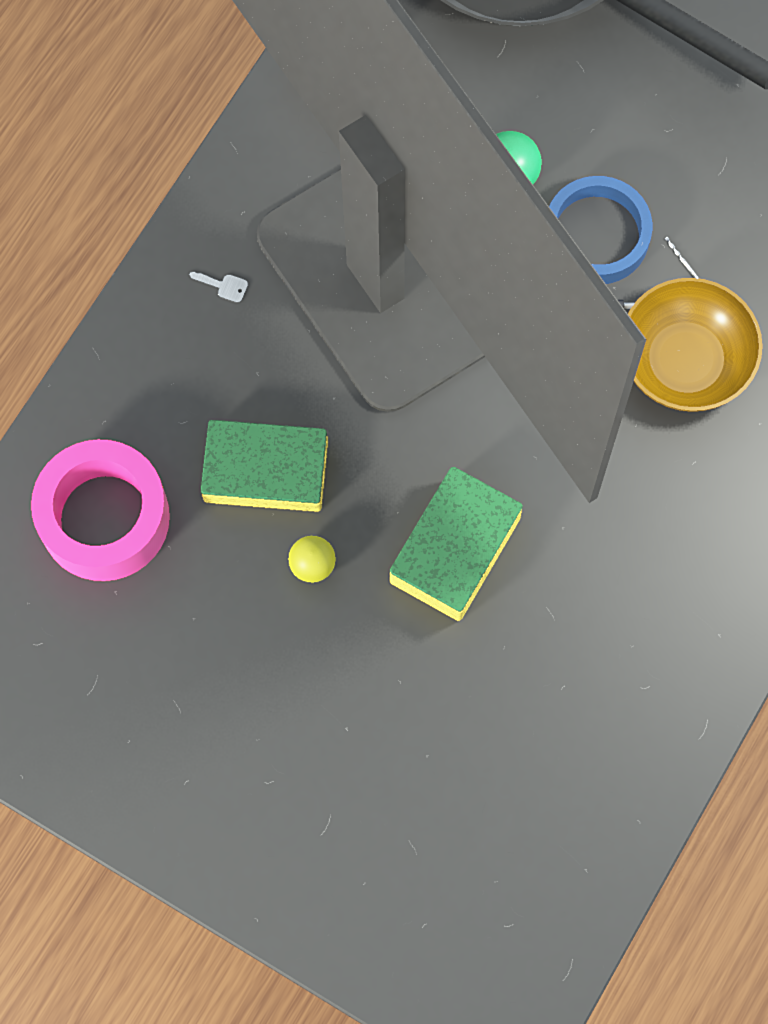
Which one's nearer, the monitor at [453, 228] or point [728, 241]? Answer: monitor at [453, 228]
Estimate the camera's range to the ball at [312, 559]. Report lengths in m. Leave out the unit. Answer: 1.84
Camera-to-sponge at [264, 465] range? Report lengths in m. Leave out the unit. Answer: 1.87
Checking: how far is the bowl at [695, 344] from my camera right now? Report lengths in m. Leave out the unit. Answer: 1.93
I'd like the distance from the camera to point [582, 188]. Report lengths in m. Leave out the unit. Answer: 1.95
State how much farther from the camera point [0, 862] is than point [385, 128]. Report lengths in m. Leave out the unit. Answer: 1.06
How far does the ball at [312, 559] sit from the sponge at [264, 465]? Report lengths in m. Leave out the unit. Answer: 0.10
